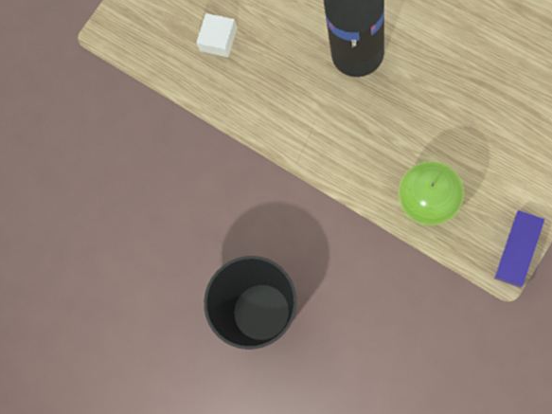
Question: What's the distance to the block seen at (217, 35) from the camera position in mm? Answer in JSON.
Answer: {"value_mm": 980}

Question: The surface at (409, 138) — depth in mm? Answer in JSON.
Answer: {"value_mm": 947}

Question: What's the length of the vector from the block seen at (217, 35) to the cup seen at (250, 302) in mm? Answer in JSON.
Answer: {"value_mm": 303}

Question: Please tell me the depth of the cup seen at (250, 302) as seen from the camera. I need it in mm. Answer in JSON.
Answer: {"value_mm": 922}

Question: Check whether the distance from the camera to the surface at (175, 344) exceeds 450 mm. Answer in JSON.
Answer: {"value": true}

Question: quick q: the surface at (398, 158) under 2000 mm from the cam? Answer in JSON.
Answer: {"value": true}

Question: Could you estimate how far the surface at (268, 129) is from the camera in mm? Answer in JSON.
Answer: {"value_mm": 970}

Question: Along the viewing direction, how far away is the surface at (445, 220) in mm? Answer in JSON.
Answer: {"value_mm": 884}

